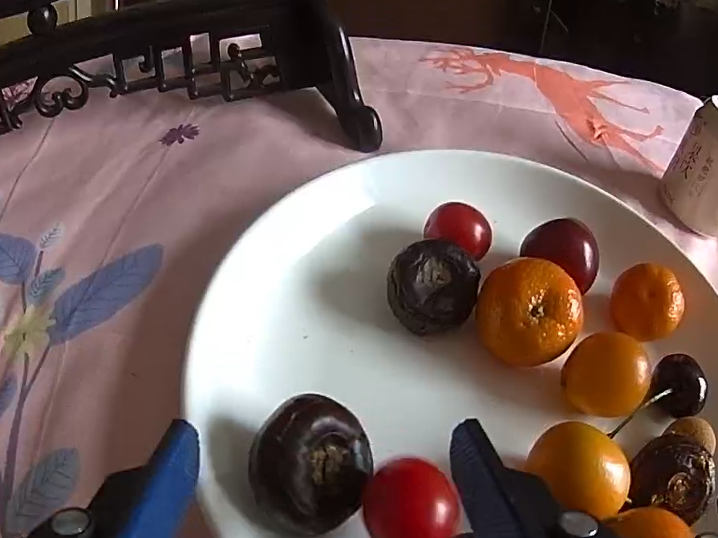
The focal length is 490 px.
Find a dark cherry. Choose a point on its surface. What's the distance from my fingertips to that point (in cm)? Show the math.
Where the fingertips would meet: at (322, 427), depth ≈ 13.1 cm
Dark cherry: at (311, 455), depth ≈ 14.2 cm
Ahead = object depth - fingertip depth = 14.2 - 13.1 = 1.1 cm
Right of the fingertips ≈ -0.3 cm
Down from the fingertips ≈ 1.2 cm
Distance = sqrt(ahead^2 + right^2 + down^2) = sqrt(1.1^2 + (-0.3)^2 + 1.2^2) = 1.7 cm
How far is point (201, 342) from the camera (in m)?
0.170
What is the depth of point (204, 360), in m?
0.169
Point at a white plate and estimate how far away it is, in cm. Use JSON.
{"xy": [293, 313], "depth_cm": 20.9}
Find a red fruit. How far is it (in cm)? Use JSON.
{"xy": [409, 498], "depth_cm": 12.7}
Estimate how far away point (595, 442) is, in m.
0.144
